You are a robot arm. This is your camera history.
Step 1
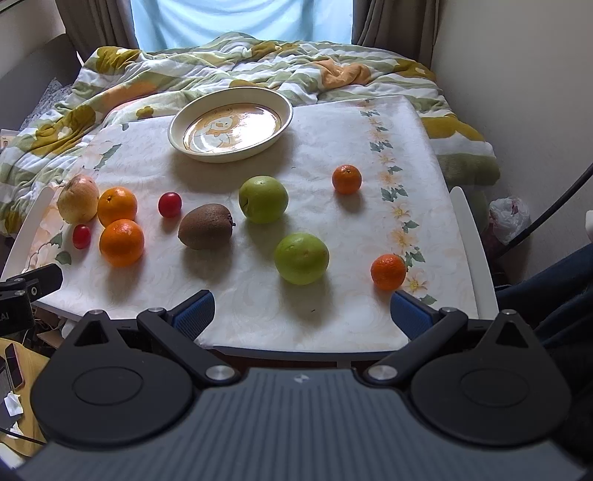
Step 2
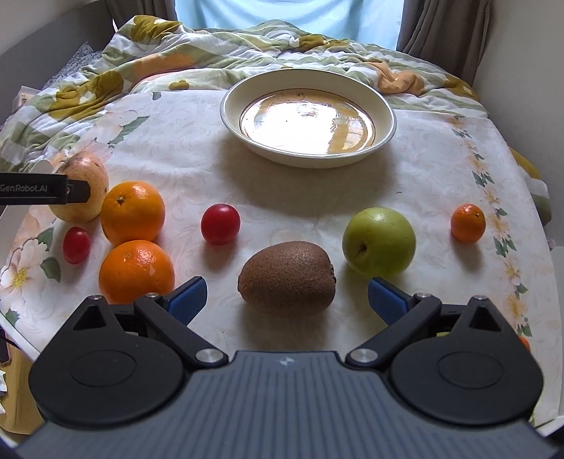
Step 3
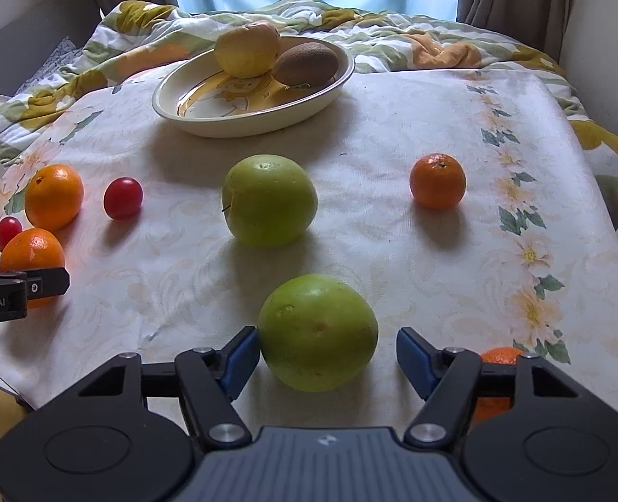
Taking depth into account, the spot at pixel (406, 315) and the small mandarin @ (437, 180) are three inches apart.
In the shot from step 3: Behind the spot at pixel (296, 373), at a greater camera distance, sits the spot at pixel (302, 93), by seven inches.
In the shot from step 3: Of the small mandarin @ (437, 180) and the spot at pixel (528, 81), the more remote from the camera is the spot at pixel (528, 81).
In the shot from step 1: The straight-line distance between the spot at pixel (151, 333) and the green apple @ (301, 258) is seven inches.
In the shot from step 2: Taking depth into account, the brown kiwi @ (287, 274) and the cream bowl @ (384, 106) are nine inches apart.
